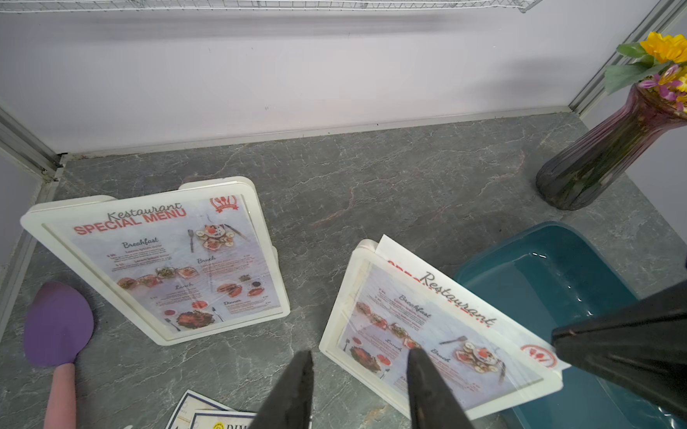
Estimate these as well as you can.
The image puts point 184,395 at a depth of 32.8 cm.
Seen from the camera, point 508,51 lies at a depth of 52.8 cm.
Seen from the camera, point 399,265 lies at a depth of 19.2 cm.
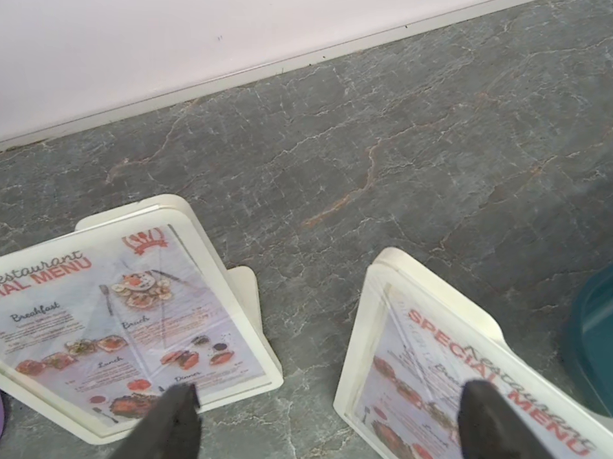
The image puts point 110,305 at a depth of 27.3 cm.
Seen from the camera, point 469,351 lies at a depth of 18.0 cm.
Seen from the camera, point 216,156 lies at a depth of 49.2 cm.
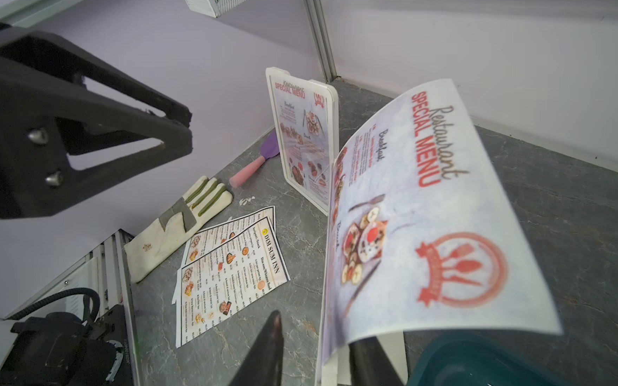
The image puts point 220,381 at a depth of 33.4 cm.
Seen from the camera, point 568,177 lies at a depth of 34.1 cm.
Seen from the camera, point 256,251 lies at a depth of 43.7 cm.
